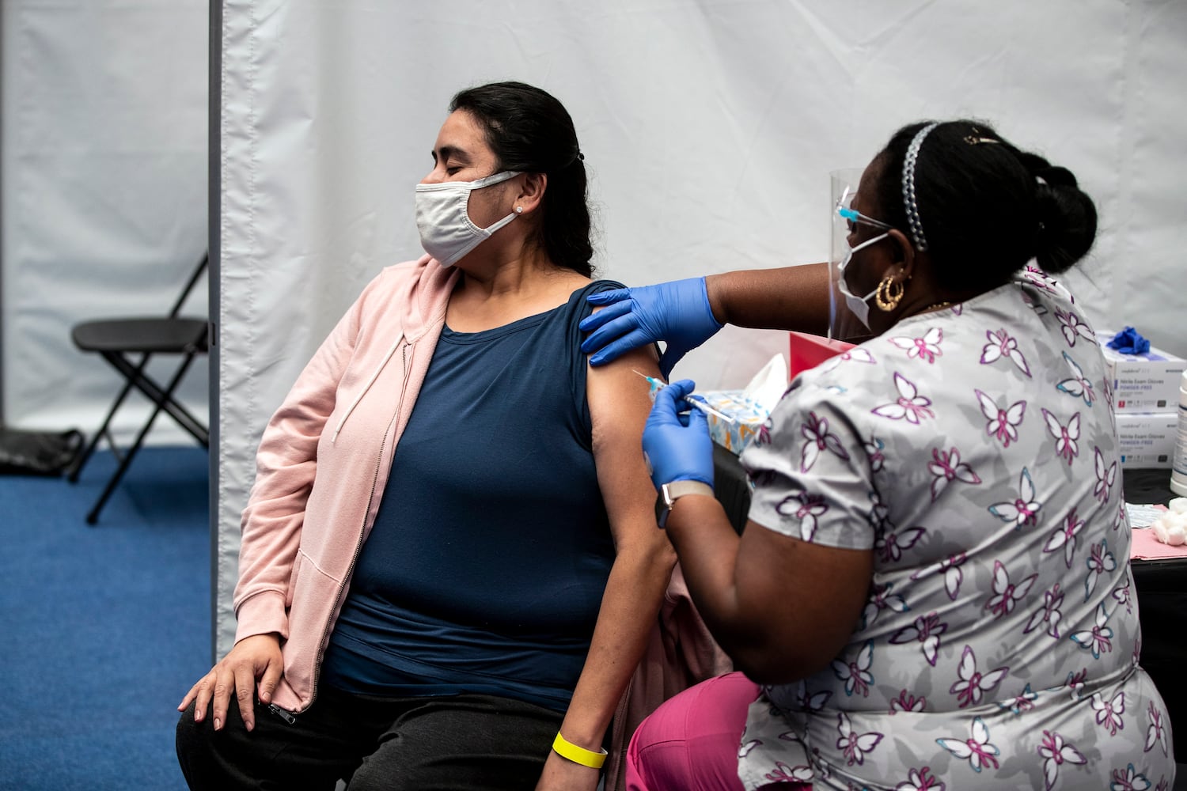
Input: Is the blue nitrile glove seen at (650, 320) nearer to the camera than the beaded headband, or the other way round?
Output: beaded headband
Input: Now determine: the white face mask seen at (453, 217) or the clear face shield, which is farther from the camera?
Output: white face mask
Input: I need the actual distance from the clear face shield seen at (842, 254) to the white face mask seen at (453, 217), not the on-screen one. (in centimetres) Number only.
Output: 58
